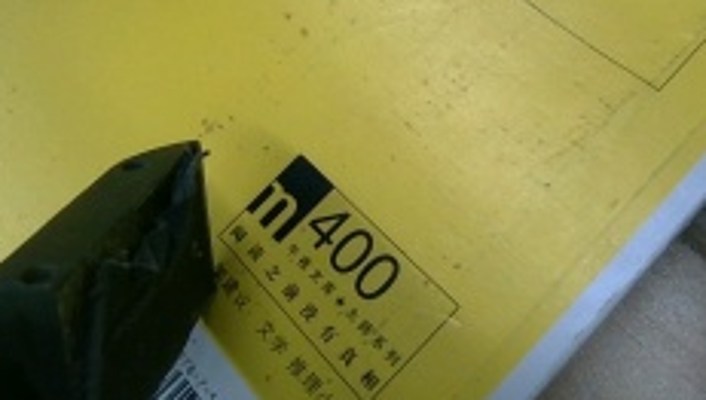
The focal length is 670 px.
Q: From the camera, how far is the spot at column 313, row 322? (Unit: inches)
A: 3.8
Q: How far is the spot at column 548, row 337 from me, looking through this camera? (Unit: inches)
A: 3.5
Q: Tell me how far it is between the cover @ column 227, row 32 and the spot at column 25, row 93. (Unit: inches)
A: 1.4
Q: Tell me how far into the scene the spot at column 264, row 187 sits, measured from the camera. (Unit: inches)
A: 3.8
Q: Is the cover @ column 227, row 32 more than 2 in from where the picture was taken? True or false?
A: true
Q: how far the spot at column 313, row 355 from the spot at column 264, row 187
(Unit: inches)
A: 1.0
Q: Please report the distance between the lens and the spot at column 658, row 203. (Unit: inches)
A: 3.6
